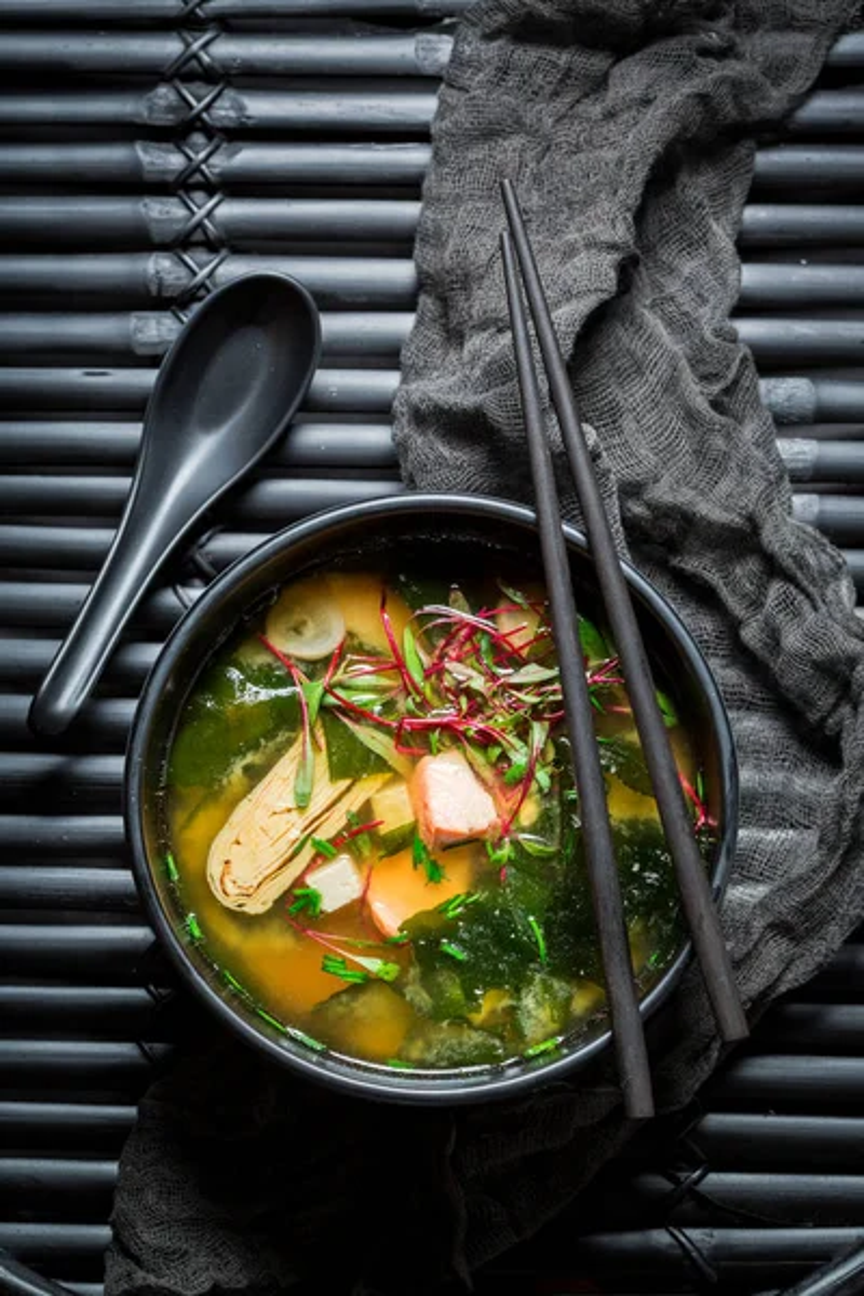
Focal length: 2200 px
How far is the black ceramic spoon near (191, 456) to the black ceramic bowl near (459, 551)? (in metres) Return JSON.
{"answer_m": 0.083}
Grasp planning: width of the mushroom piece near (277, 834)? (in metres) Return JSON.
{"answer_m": 0.023}
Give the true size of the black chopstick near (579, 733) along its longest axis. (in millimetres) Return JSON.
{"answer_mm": 210}
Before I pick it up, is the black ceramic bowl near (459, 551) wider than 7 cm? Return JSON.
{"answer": true}
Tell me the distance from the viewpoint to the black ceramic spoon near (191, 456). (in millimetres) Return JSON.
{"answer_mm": 602}
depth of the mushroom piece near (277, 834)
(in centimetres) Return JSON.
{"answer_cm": 56.2}
